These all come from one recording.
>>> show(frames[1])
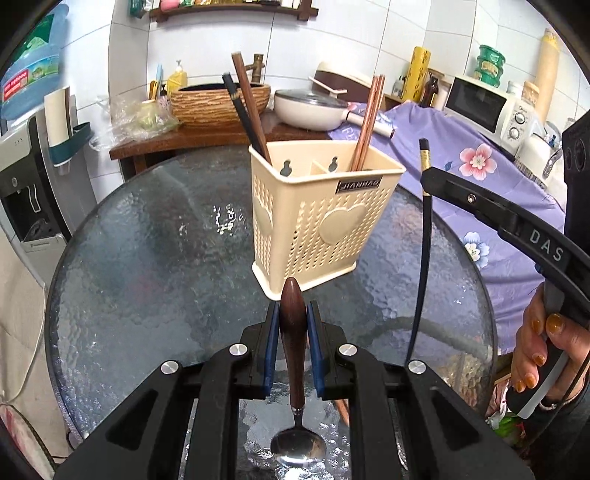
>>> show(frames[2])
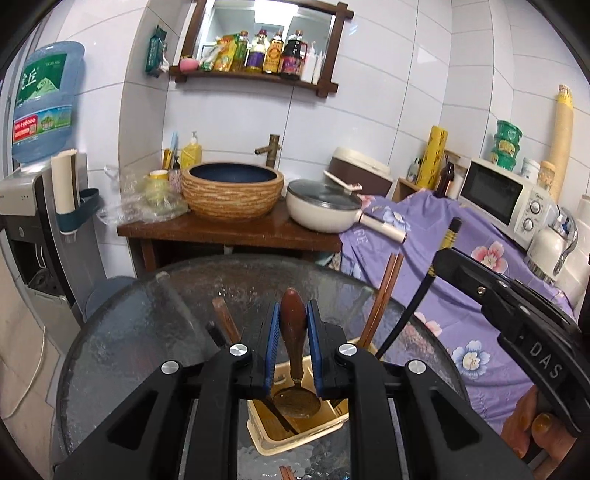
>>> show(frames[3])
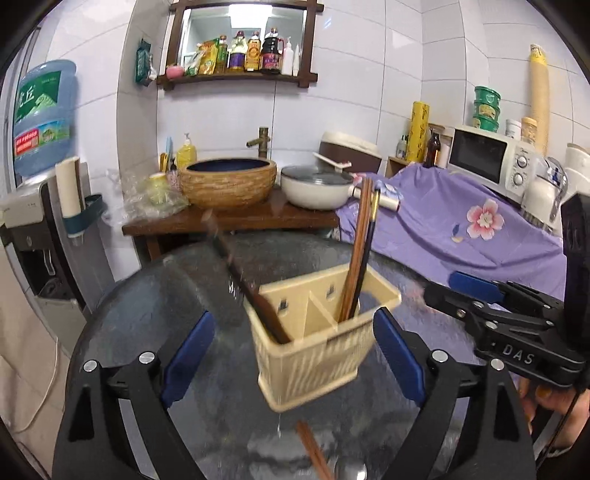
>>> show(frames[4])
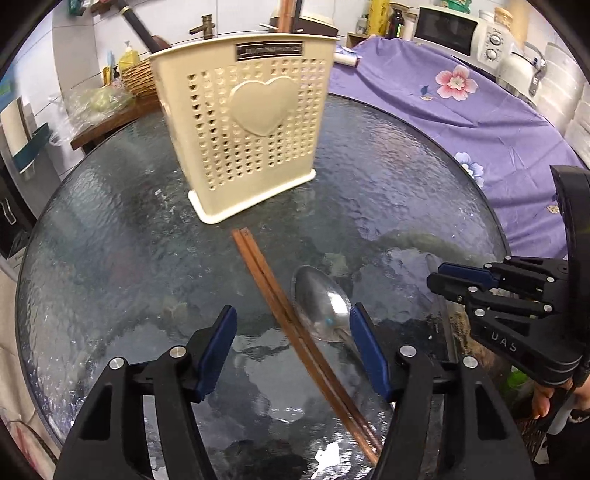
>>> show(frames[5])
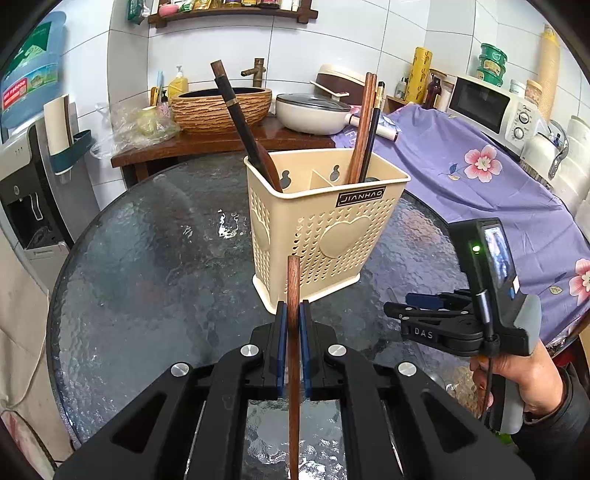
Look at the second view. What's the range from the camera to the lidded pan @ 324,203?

Estimated at 72.6 cm.

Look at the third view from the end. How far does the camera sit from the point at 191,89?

I'd estimate 81.4 cm.

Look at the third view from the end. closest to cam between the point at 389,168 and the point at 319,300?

The point at 319,300.

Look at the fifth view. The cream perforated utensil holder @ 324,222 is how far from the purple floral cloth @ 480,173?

My estimate is 80.5 cm.

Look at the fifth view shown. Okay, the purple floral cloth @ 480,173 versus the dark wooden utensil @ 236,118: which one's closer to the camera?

The dark wooden utensil is closer to the camera.

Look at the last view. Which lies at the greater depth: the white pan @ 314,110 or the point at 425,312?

That's the white pan @ 314,110.

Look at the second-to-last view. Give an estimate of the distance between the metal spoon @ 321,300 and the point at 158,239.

roughly 16.2 cm

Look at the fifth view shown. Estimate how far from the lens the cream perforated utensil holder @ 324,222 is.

17.1 cm from the camera.

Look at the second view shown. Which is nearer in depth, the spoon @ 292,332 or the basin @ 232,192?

Looks like the spoon.

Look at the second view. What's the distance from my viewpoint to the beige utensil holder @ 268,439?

The depth is 12.5 cm.

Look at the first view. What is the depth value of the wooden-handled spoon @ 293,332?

The camera is 11.4 cm from the wooden-handled spoon @ 293,332.

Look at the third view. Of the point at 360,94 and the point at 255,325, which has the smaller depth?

The point at 255,325 is the nearer one.

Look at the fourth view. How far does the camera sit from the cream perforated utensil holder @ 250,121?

I'd say 14.6 cm.

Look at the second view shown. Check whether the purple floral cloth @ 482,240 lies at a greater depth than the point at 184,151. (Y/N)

N

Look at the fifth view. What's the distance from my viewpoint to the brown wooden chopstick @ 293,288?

I'd estimate 12.3 cm.

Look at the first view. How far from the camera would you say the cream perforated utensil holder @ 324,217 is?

The cream perforated utensil holder @ 324,217 sits about 19.1 cm away.

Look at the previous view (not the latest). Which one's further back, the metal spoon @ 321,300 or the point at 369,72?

the point at 369,72

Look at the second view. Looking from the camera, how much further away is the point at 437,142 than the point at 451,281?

Estimated 79.4 cm.

